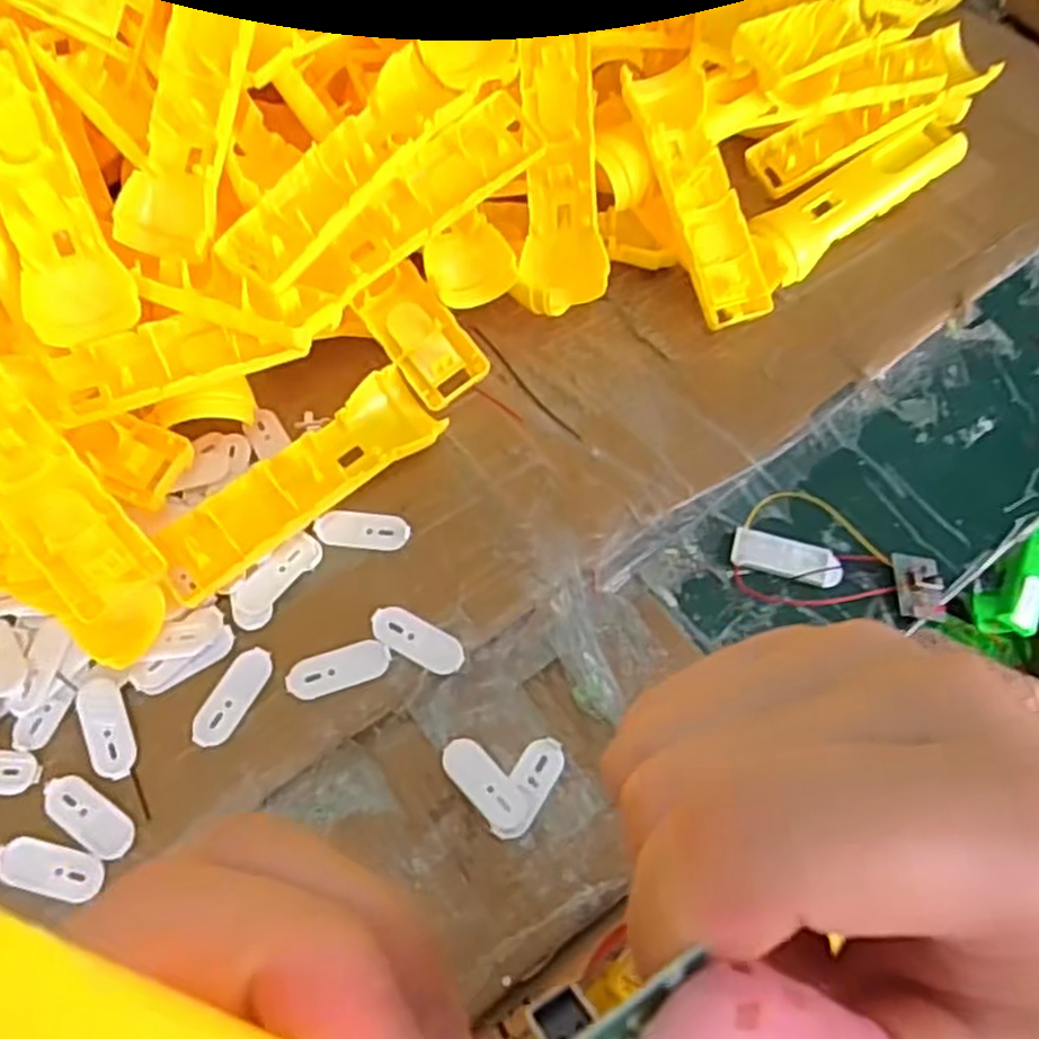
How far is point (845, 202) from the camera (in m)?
0.523
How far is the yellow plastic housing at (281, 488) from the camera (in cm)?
43.3
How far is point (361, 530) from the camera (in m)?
0.437
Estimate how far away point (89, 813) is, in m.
0.372
